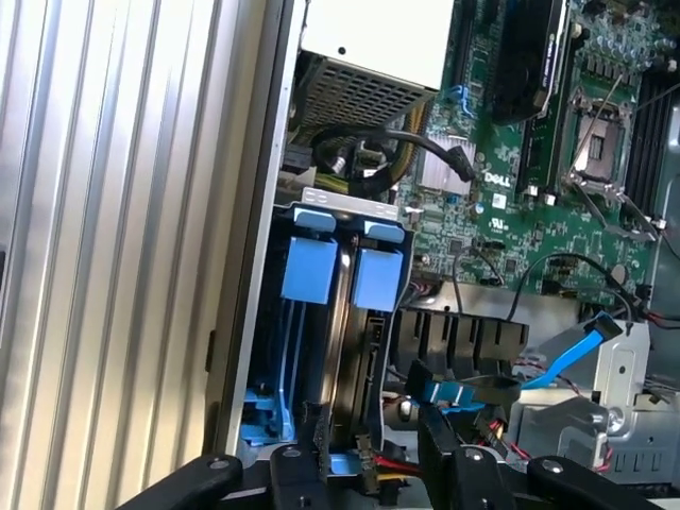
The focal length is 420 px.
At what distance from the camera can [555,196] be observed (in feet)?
1.189

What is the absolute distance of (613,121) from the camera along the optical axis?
1.295 feet

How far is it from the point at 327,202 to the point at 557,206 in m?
0.292

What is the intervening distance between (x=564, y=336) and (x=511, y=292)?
7.0cm

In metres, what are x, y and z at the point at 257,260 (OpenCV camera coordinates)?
(-0.031, 0.000, 0.158)

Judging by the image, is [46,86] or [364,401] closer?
[364,401]

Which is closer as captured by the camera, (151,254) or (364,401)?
(364,401)

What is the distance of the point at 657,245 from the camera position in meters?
0.416

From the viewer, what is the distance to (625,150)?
0.403 metres

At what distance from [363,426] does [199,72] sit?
27.5cm

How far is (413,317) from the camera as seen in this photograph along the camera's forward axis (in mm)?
263

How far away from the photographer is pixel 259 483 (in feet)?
0.301

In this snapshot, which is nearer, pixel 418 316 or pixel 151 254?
pixel 418 316

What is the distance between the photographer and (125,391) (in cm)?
30.9

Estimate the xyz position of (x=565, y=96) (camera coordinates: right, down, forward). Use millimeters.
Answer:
(202, -146, 369)

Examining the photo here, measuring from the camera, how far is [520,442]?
283mm

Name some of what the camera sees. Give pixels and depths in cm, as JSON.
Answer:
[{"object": "disk", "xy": [369, 344], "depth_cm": 19.3}]

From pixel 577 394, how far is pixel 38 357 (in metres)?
0.380
